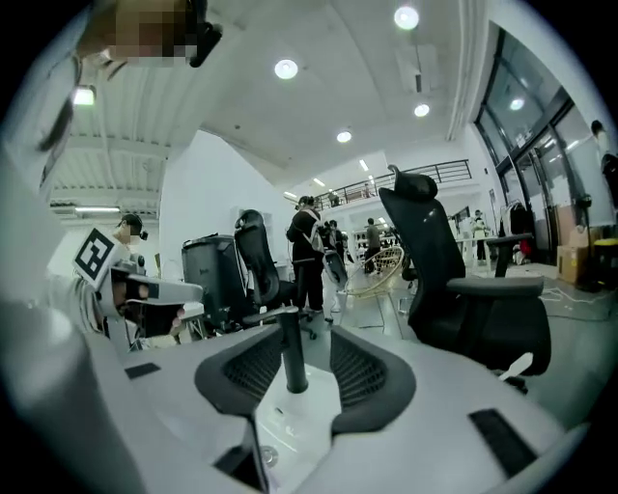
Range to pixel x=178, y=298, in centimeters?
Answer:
Roughly 14.6 cm from the viewpoint.
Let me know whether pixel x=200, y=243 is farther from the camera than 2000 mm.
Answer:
No
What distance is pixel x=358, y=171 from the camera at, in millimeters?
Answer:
Around 5387 mm.
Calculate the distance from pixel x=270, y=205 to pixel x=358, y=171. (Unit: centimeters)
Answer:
About 418.5 cm.
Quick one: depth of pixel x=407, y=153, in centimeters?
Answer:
The camera is 416.4 cm from pixel x=407, y=153.
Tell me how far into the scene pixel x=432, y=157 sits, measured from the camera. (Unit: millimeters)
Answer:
Roughly 3663 mm from the viewpoint.
